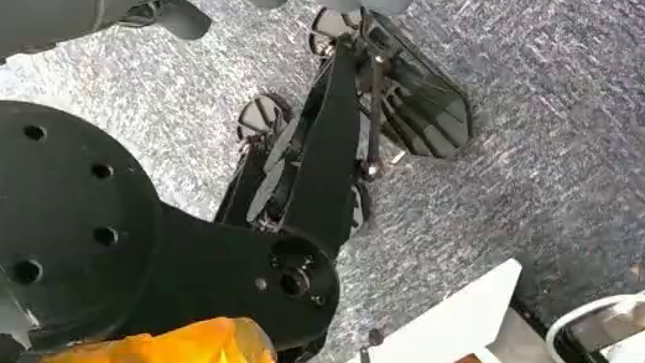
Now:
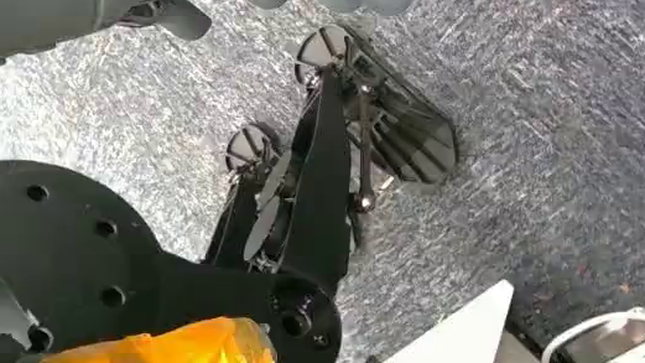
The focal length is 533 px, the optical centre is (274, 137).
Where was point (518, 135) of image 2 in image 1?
[533, 112]
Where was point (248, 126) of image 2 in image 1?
[260, 97]
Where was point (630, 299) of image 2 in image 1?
[641, 281]
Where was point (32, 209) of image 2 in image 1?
[29, 148]
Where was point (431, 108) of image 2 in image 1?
[446, 82]
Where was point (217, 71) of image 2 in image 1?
[231, 40]
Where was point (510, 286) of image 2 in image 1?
[518, 265]
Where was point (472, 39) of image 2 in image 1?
[491, 11]
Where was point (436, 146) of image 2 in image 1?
[449, 121]
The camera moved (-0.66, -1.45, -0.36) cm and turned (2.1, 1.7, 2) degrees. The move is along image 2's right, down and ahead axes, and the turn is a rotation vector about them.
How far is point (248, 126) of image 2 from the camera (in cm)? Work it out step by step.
In image 1: (260, 97)
Lens distortion: small
Corrected for the turn = (260, 97) rotated by (-2.1, -1.7, -2) degrees = (243, 117)
Disparity in y = 117 - 126 = -9 px, too small to triangulate
Depth by eye ~ 77.9 cm
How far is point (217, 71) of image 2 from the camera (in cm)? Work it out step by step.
In image 1: (231, 40)
Lens distortion: small
Corrected for the turn = (231, 40) rotated by (-2.1, -1.7, -2) degrees = (212, 62)
Disparity in y = 62 - 71 = -9 px, too small to triangulate
Depth by eye ~ 79.5 cm
